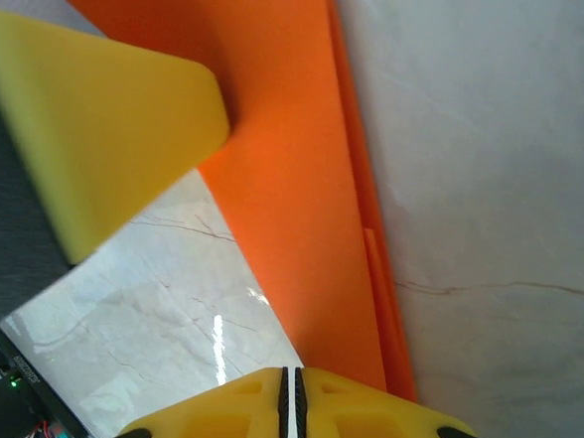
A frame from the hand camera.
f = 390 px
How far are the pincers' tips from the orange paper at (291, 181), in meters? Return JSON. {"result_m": 0.049}
